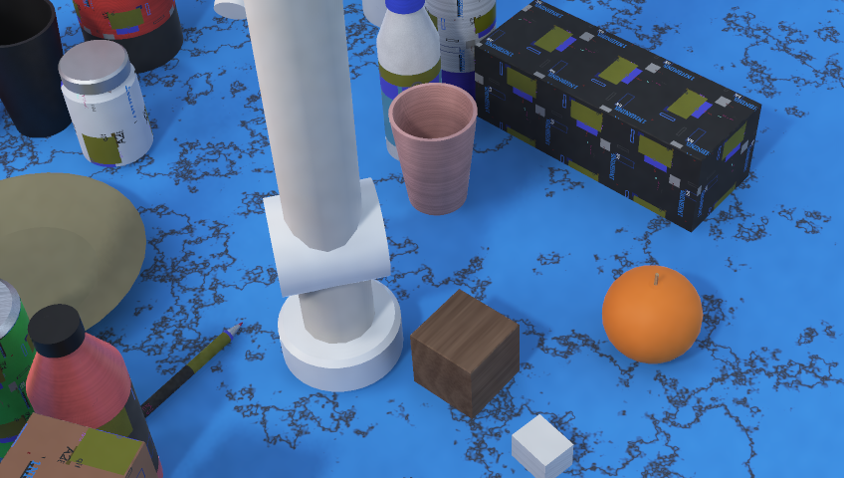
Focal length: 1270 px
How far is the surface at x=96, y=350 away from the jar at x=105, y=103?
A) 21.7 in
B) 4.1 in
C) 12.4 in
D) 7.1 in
C)
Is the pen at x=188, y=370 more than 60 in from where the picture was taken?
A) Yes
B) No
B)
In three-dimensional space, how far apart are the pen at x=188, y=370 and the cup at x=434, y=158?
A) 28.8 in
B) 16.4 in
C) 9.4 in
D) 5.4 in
C)
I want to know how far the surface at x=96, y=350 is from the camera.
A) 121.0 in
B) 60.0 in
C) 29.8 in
C)
